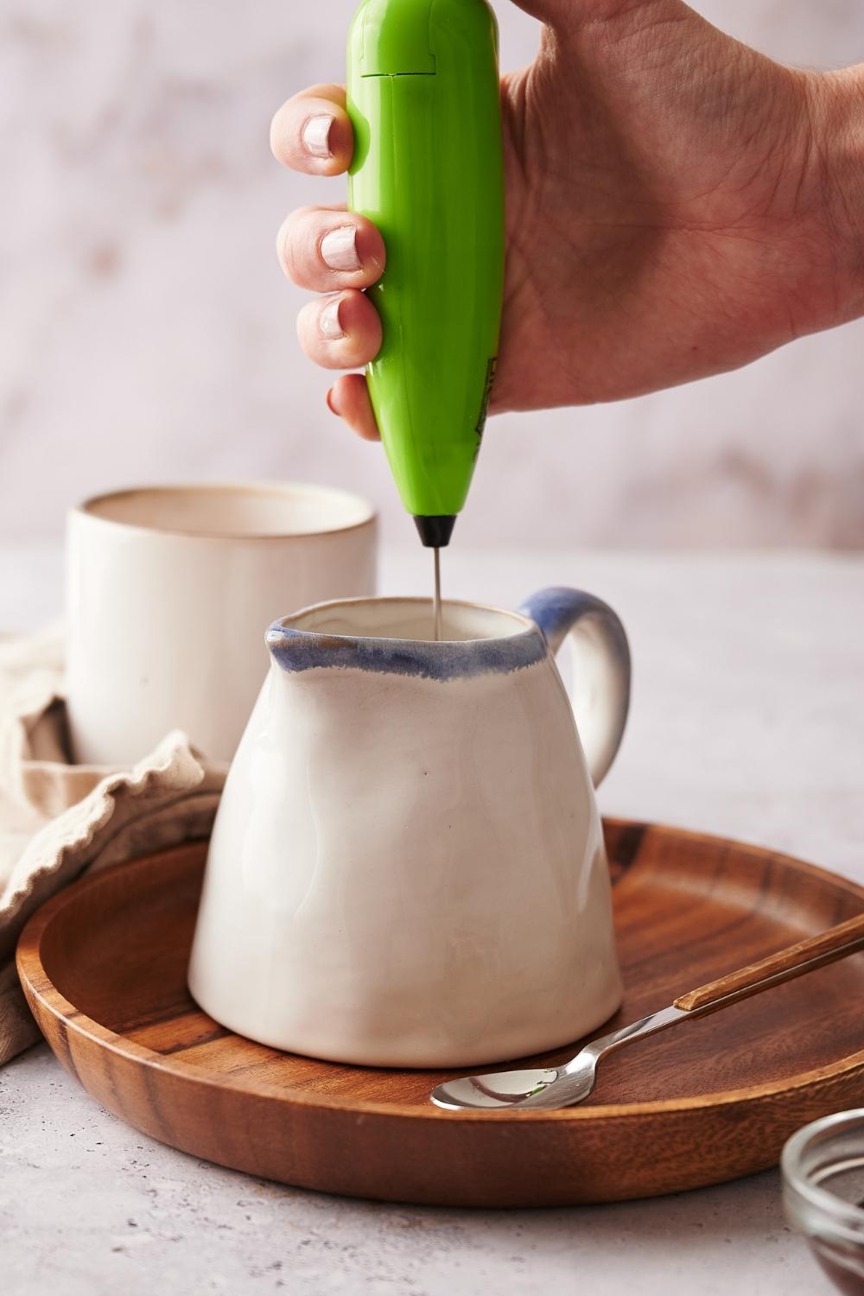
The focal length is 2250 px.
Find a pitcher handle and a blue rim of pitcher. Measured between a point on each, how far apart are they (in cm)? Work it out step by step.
Pitcher handle: pixel (589, 668), depth ≈ 53.2 cm
Blue rim of pitcher: pixel (407, 652), depth ≈ 45.8 cm
Offset across the image ≈ 4.2 cm
Depth offset = 53.2 − 45.8 = 7.4 cm
Distance = √(offset across the image² + depth offset²) = √(4.2² + 7.4²) = 8.5 cm
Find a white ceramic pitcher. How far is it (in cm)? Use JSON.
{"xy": [419, 835], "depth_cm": 45.8}
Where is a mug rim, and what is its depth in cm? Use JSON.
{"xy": [230, 489], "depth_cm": 65.5}
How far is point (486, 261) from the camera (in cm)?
48.5
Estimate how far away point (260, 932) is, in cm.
47.0
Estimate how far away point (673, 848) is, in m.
0.57
